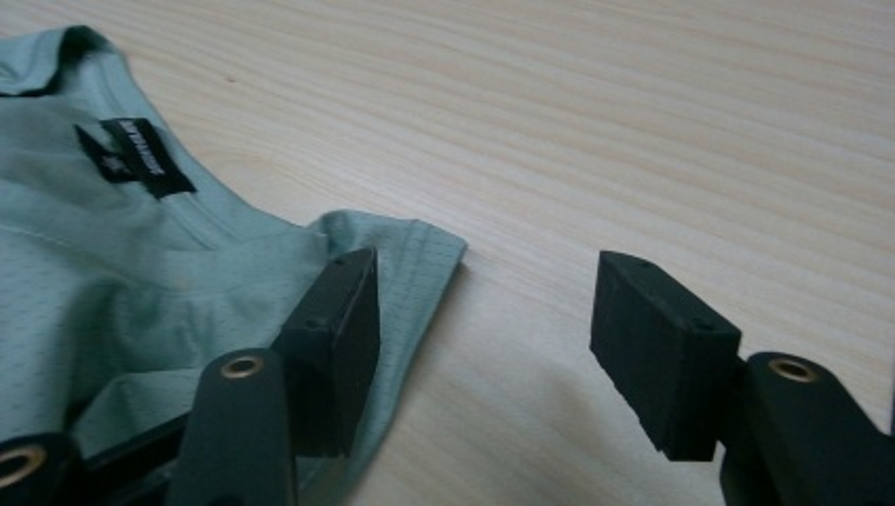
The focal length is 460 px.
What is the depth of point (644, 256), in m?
0.140
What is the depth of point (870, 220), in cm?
14.2
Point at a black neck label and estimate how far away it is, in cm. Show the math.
Location: (144, 152)
Edges: (132, 168), (163, 146)
Size in pixels = sqrt((163 - 132)^2 + (168 - 146)^2) = 38 px
Physical size: about 1.4 cm
Distance = focal length * physical size / size in pixels = 460 * 1.4 / 38 = 16.9 cm
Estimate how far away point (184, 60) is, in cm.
21.5
